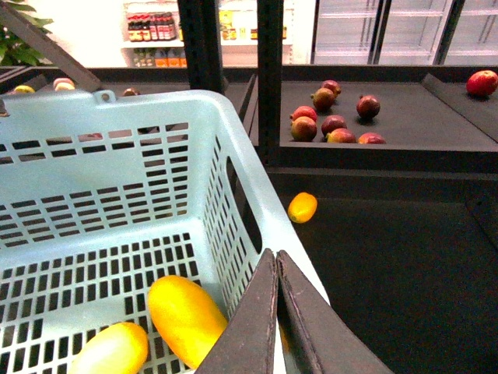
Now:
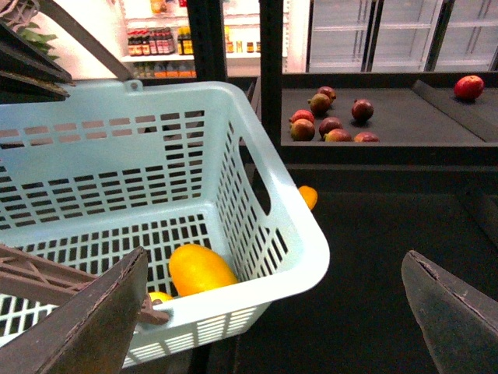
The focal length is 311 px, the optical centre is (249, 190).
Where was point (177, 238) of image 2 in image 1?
[160, 261]
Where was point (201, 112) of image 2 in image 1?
[185, 125]
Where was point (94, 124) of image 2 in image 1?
[61, 140]
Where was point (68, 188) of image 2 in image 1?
[36, 210]
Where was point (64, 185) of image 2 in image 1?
[30, 207]
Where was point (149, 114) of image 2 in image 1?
[124, 129]
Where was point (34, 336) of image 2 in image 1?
on the gripper
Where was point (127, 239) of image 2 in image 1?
[104, 264]
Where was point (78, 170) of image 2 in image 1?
[45, 190]
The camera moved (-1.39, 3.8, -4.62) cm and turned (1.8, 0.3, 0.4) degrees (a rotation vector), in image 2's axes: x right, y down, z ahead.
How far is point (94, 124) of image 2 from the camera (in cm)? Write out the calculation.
In image 1: (61, 140)
Lens distortion: small
With the camera's turn undone = (61, 140) rotated by (-1.8, -0.3, -0.4) degrees = (59, 151)
Disparity in x = 59 - 94 = -35 px
Pixels from centre = 59 - 249 = -190 px
Depth = (focal length · move right - pixels from centre · move ahead) / disparity = (311 · (-1.39) - (-190) · (-4.62)) / (-35) = (-432.29 - 877.8) / (-35) = -1310.09 / (-35) = 37.4 cm
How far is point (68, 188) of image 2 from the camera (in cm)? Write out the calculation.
In image 1: (36, 210)
Lens distortion: small
With the camera's turn undone = (36, 210) rotated by (-1.8, -0.3, -0.4) degrees = (33, 221)
Disparity in x = 33 - 68 = -35 px
Pixels from centre = 33 - 249 = -216 px
Depth = (focal length · move right - pixels from centre · move ahead) / disparity = (311 · (-1.39) - (-216) · (-4.62)) / (-35) = (-432.29 - 997.92) / (-35) = -1430.21 / (-35) = 40.9 cm
